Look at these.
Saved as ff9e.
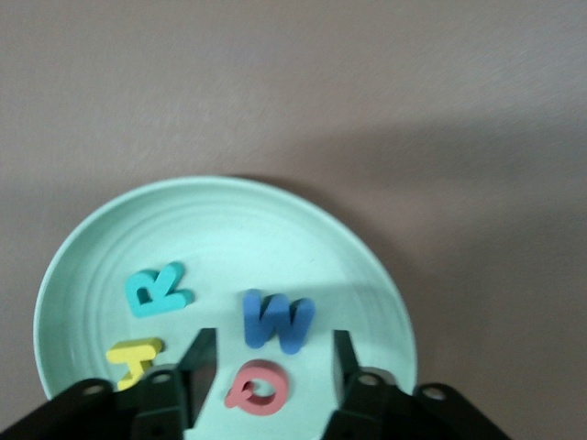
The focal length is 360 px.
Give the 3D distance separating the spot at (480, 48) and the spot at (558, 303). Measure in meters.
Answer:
0.140
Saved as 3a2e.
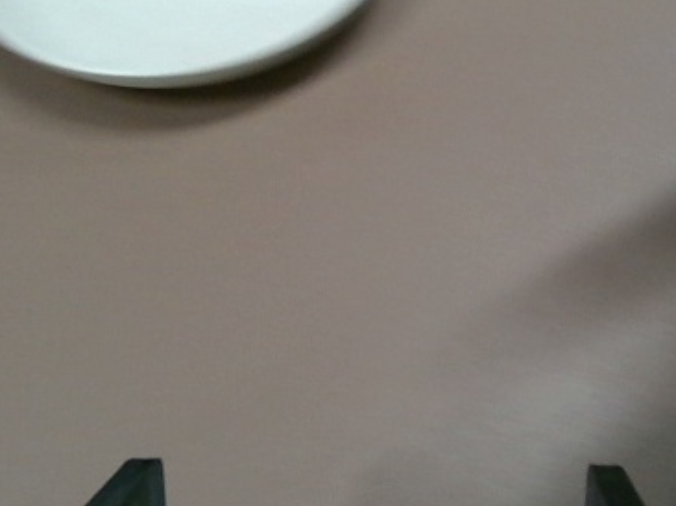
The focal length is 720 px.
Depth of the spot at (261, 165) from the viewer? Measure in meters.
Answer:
0.292
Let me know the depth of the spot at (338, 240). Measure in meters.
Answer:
0.271
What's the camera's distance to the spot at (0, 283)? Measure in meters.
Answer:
0.276
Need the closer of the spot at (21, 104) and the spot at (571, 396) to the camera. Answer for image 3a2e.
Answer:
spot at (571, 396)
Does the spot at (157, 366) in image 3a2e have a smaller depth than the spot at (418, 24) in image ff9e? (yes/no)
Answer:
No
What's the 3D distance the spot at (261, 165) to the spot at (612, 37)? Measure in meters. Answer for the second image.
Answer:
0.167
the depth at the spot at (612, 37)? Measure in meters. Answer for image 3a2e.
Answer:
0.309
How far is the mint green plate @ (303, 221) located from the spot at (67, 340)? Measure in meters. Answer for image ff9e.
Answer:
0.149
